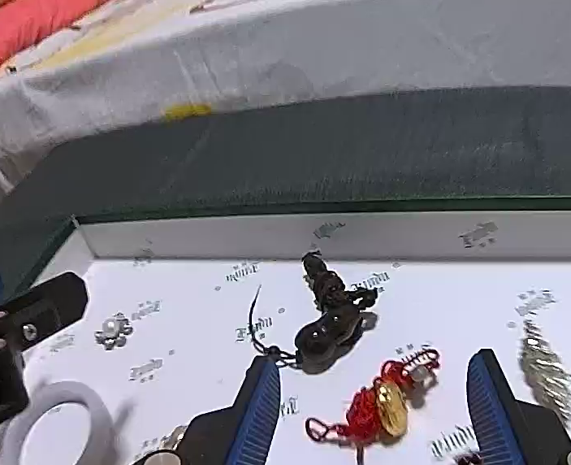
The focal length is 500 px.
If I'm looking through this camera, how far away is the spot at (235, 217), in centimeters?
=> 26.1 cm
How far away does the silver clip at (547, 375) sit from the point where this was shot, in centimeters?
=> 16.5 cm
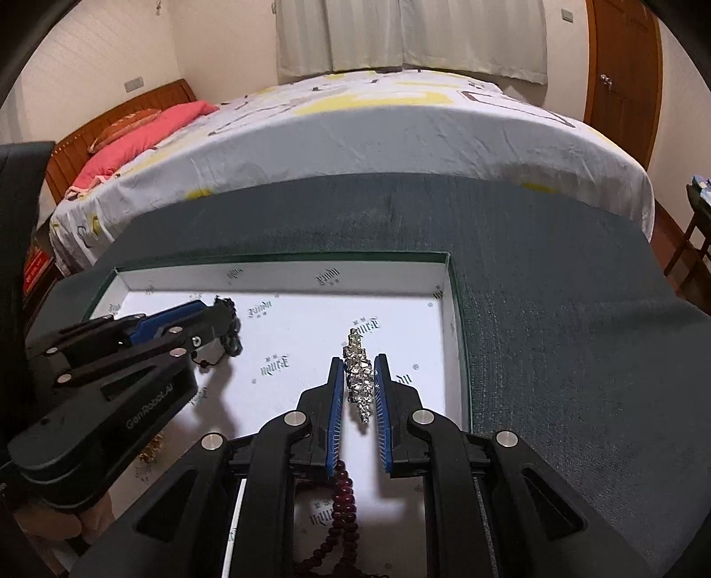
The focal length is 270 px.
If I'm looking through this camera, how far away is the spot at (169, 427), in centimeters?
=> 13.1 cm
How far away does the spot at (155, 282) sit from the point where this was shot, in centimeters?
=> 21.0 cm
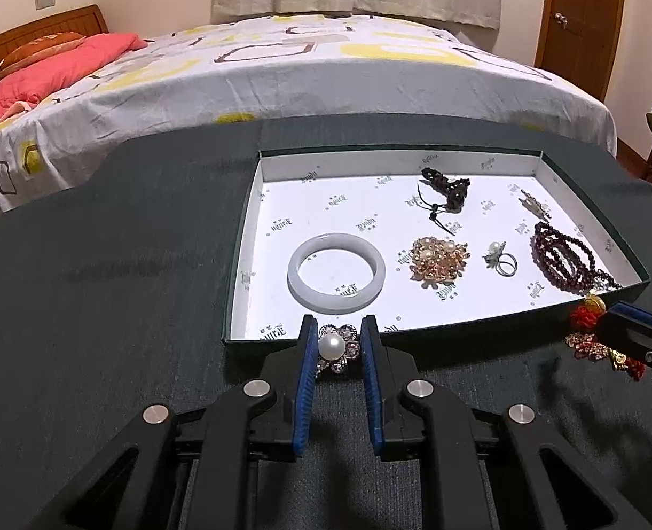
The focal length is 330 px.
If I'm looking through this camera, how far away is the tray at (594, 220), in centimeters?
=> 24.6 cm
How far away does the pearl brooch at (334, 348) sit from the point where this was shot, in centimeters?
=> 12.6 cm
